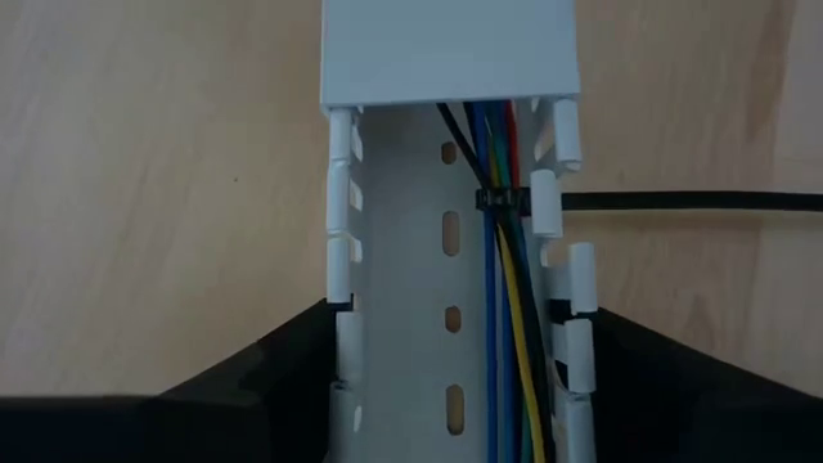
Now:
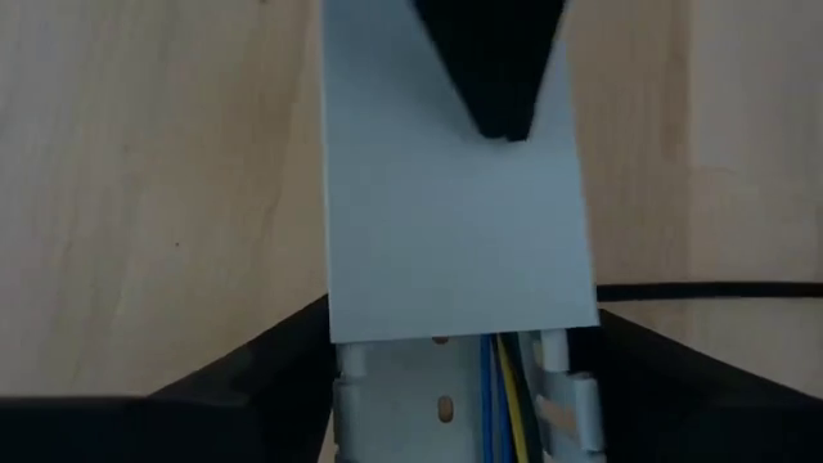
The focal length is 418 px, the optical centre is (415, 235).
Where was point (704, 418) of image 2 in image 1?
on the gripper
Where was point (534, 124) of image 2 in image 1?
moved
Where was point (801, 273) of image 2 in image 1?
out of view
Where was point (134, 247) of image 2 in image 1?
[193, 168]
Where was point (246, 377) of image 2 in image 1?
on the gripper
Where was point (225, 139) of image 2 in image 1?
[290, 76]
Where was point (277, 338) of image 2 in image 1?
on the gripper
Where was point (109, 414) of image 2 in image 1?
on the gripper
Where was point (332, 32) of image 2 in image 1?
out of view
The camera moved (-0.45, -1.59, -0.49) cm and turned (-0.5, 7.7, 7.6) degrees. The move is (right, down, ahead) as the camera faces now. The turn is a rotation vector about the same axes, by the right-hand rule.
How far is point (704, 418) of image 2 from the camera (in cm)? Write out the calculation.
Same point in image 1: it moves with the camera, so can't triangulate
Estimated depth ~ 5.8 cm
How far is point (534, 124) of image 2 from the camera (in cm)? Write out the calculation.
Same point in image 1: it moved, so can't triangulate
Estimated depth ~ 8.0 cm
